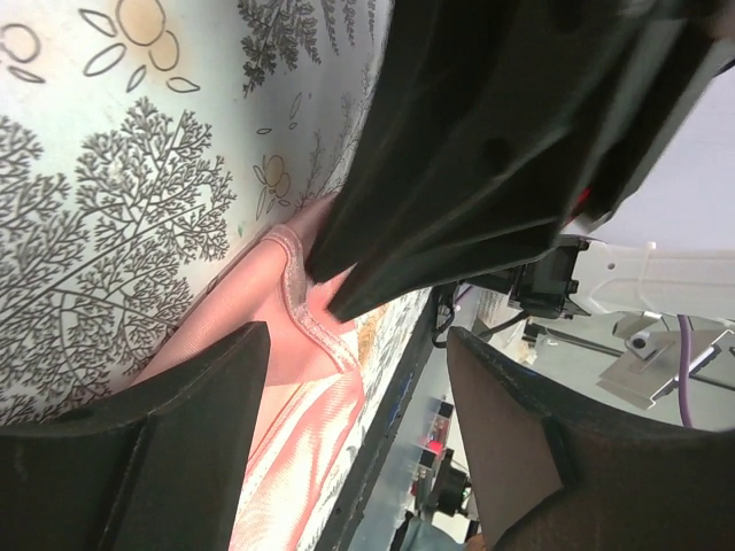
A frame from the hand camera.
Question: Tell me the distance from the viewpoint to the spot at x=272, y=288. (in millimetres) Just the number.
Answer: 143

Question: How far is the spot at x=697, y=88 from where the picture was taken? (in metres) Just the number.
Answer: 0.101

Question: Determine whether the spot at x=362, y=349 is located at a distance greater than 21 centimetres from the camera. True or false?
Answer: True

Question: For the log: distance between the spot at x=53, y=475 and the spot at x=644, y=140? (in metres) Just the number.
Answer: 0.135

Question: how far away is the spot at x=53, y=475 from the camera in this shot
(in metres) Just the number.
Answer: 0.050

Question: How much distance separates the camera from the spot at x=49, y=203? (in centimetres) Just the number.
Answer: 8.0

